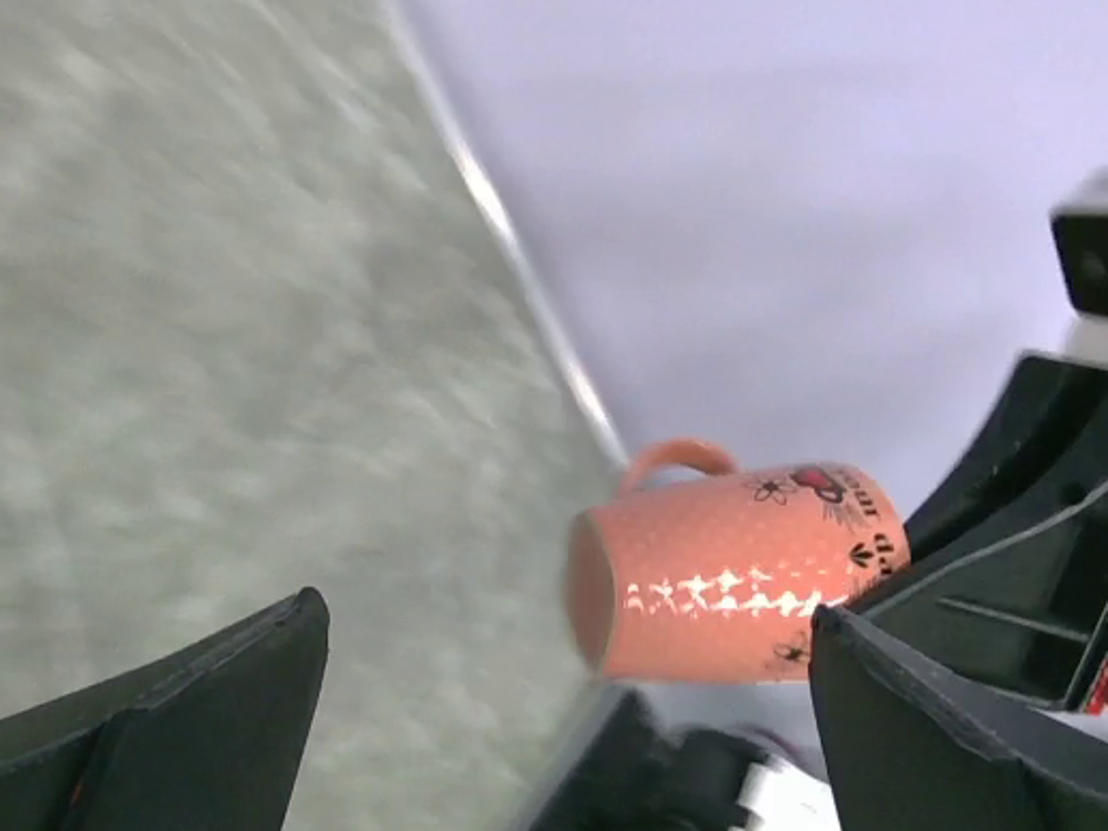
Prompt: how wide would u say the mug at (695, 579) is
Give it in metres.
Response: 0.062 m

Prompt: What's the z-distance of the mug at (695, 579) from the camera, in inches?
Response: 8.8 in or so.

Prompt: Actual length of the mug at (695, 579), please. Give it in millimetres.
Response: That's around 92 mm.

